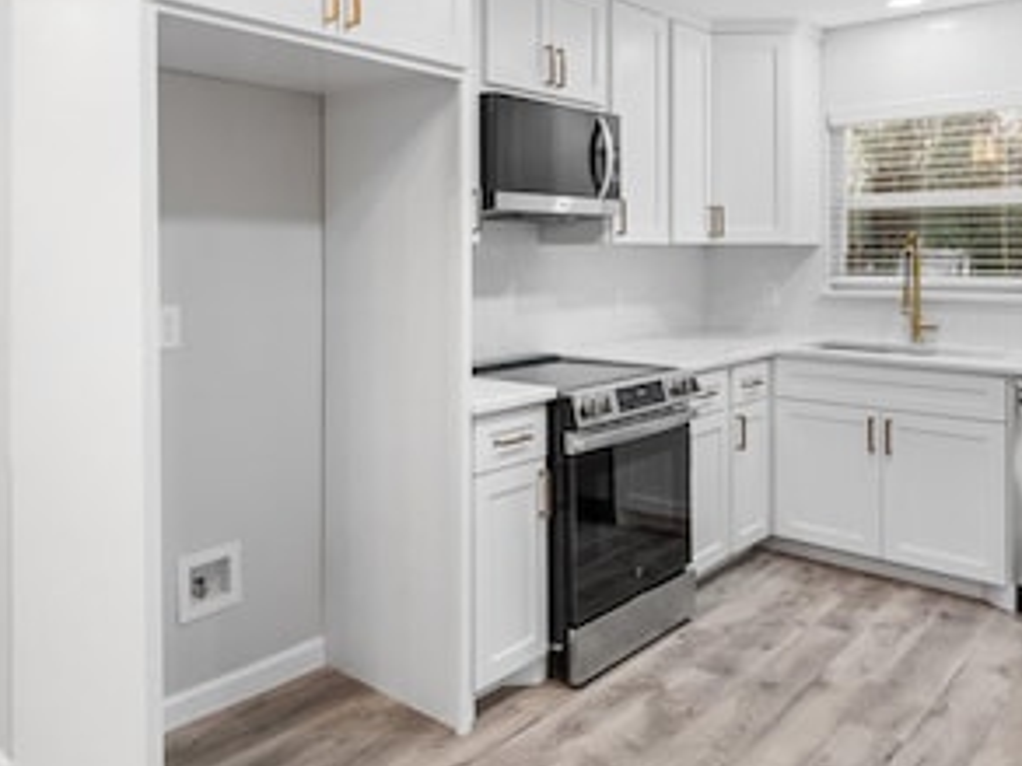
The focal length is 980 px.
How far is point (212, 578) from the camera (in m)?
2.959
